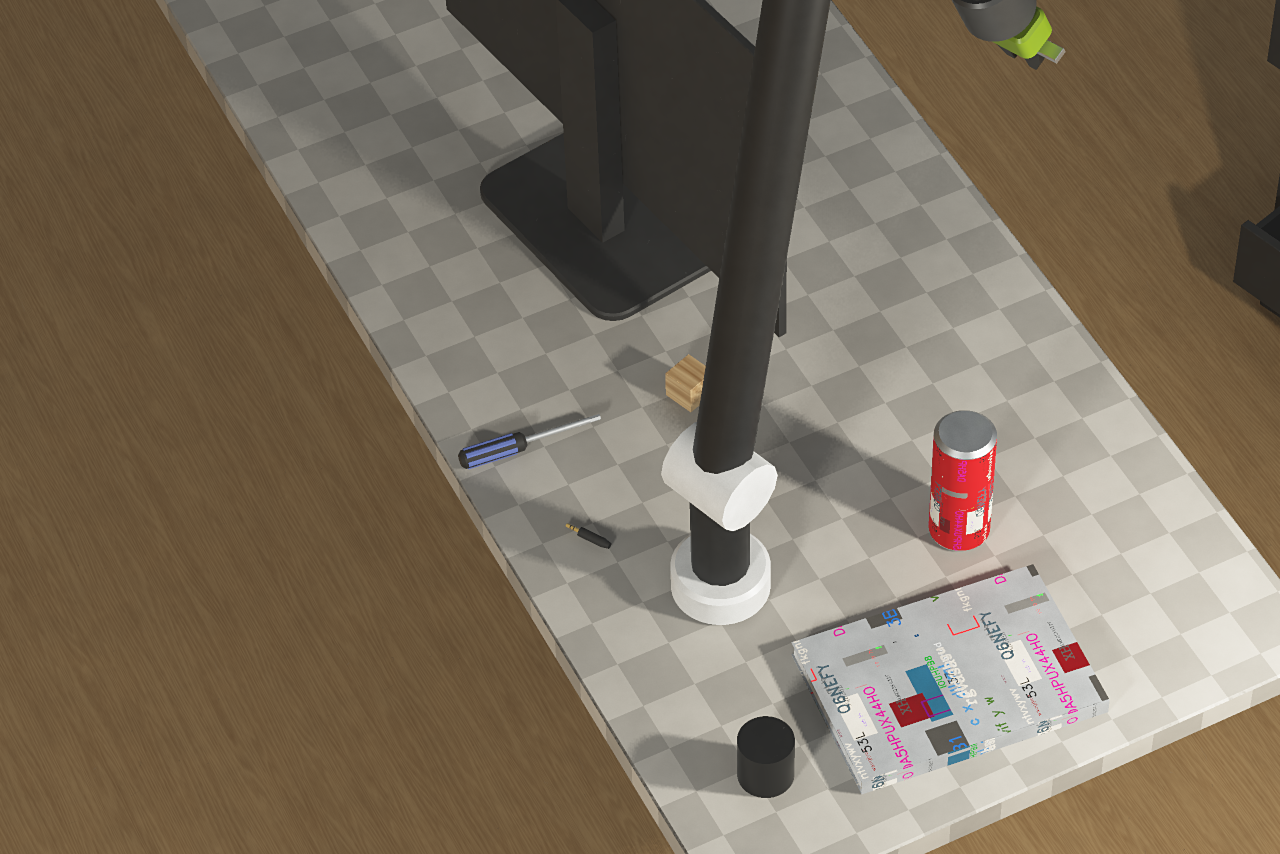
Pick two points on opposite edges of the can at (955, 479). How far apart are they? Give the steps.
Physical size: about 5.3 cm
Opposite edges: (931, 478), (993, 482)
Apparent size = sqrt((993 - 931)^2 + (482 - 478)^2) = 62 px
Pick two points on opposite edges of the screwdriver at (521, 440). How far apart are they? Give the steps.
Physical size: about 13.3 cm
Opposite edges: (459, 460), (600, 416)
Apparent size = sqrt((600 - 459)^2 + (460 - 416)^2) = 148 px
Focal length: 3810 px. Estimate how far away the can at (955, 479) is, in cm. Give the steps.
Depth = focal length * physical size / apparent size = 3810 * 5.3 / 62 = 325.7 cm
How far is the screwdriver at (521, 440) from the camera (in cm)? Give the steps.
Depth = focal length * physical size / apparent size = 3810 * 13.3 / 148 = 342.4 cm
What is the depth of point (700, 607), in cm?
321.5
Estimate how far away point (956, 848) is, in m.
4.086
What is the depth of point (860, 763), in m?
3.118
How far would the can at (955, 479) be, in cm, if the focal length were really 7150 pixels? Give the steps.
Depth = focal length * physical size / apparent size = 7150 * 5.3 / 62 = 611.2 cm
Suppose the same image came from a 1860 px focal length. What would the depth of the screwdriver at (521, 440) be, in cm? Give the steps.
Depth = focal length * physical size / apparent size = 1860 * 13.3 / 148 = 167.1 cm
